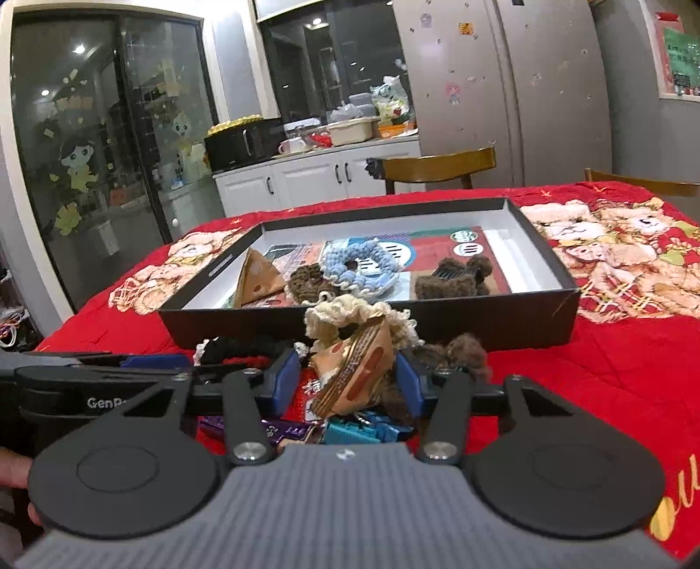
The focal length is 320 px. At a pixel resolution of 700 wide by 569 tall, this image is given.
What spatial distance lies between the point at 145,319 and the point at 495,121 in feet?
4.500

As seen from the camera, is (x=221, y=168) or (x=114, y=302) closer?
(x=114, y=302)

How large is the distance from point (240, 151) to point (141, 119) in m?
0.692

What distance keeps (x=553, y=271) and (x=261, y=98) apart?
2.388 metres

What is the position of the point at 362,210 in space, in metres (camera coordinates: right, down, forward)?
(0.020, -0.083, 0.395)

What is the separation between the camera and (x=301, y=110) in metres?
2.137

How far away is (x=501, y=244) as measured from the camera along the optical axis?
1.010ft

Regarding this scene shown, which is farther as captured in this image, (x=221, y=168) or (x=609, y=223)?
(x=221, y=168)

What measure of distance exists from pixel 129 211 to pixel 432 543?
197.8cm

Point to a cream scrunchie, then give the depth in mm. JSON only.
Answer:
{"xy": [346, 313], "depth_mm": 170}

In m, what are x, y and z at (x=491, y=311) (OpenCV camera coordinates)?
(0.085, 0.019, 0.178)

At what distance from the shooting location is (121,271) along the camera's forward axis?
147.7cm

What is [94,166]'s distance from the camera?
1.253 m

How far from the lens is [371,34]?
5.670ft

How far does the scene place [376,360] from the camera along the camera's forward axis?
136 millimetres

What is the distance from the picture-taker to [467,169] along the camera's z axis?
1011mm

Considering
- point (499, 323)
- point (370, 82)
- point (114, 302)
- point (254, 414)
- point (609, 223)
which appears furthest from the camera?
point (370, 82)

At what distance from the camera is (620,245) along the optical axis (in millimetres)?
259
